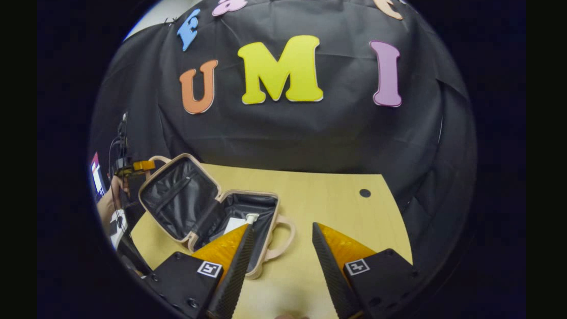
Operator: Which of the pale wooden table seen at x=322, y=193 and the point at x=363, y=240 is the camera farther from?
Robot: The pale wooden table seen at x=322, y=193.
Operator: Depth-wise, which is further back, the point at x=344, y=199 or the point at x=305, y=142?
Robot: The point at x=305, y=142.
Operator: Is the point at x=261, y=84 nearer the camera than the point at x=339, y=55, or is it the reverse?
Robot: The point at x=339, y=55.
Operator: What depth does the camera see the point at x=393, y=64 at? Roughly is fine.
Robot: About 20 inches.
